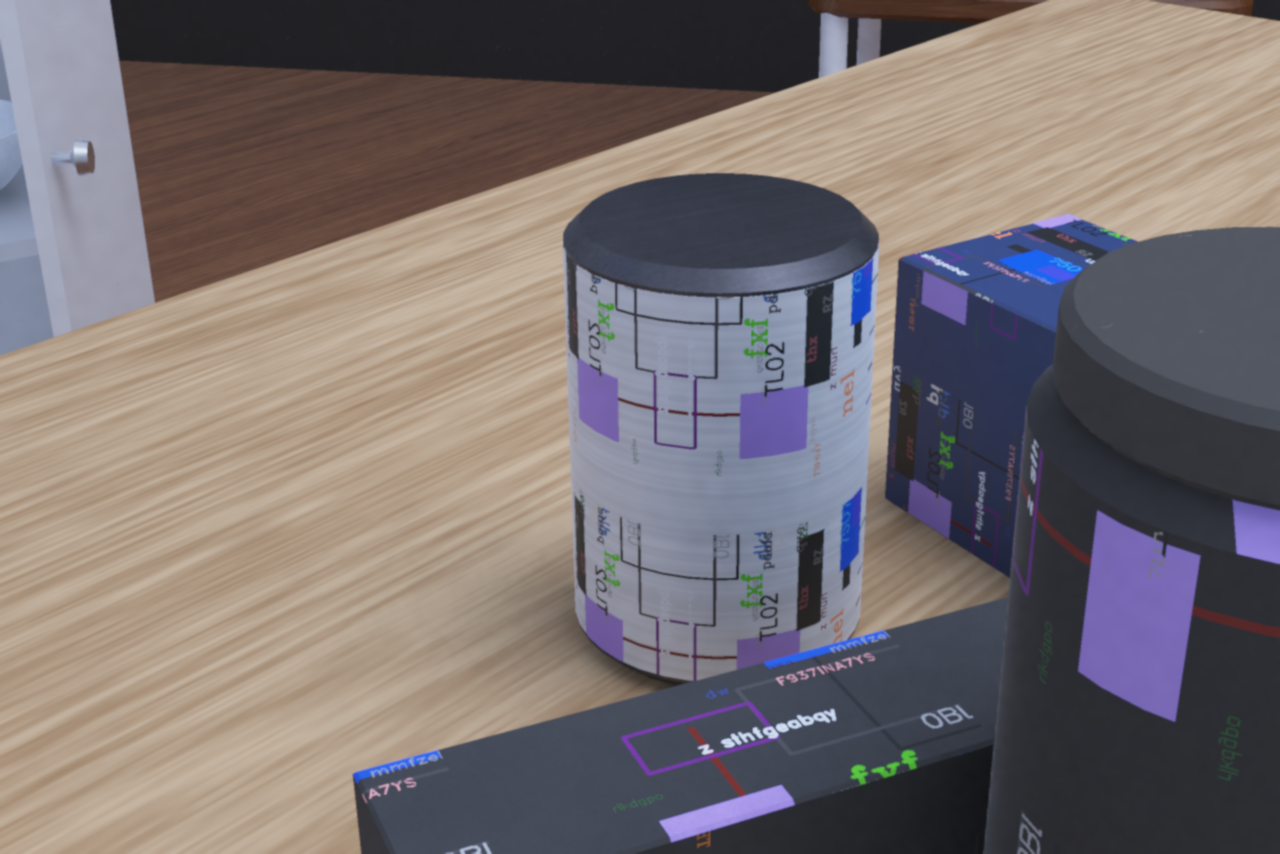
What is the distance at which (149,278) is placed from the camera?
160.2 cm

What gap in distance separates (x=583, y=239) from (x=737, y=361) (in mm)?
47

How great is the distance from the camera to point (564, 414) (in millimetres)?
562

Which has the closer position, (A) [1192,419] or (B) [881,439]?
(A) [1192,419]

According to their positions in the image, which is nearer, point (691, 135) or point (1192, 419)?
point (1192, 419)

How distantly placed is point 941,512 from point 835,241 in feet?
0.41

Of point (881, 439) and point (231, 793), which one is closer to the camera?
point (231, 793)

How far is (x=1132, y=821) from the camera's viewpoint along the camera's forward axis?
26.7 cm

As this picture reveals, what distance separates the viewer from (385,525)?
0.50 m

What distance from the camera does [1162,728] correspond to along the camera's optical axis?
0.26 meters

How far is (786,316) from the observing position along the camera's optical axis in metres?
0.38

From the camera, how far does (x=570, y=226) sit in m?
0.41

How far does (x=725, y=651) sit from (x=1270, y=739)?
18.0cm

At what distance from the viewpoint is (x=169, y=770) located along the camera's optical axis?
0.40m

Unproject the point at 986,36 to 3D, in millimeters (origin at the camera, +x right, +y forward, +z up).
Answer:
(199, 998, 225)

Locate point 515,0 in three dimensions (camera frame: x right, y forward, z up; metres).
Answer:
(-0.224, 3.121, 0.768)

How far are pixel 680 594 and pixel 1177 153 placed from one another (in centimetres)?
48.6

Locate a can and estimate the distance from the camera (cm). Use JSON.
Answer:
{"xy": [718, 419], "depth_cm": 38.7}
